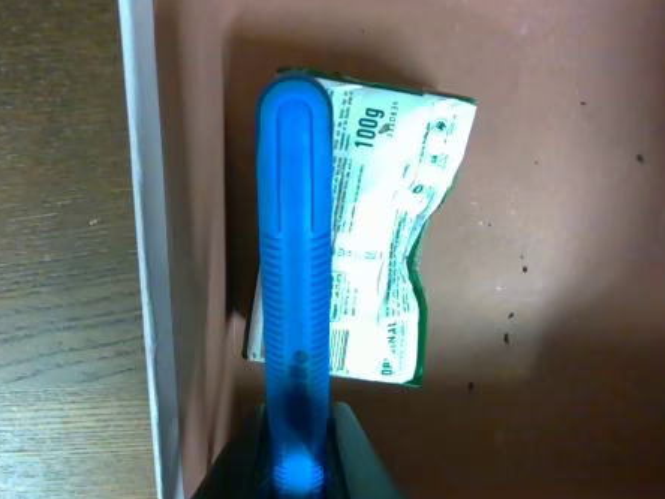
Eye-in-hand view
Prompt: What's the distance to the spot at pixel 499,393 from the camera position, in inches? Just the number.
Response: 7.3

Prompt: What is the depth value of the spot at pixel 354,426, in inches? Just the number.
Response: 3.2

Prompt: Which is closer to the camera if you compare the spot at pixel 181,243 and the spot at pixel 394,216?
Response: spot at pixel 181,243

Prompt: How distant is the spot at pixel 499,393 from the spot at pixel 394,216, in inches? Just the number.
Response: 3.7

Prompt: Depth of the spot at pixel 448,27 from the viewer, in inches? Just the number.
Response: 6.1

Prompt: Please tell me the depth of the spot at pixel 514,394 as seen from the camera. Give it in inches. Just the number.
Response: 7.3

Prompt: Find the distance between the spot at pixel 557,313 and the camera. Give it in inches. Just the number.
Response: 7.1

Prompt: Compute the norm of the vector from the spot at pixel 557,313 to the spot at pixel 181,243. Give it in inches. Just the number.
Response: 5.7

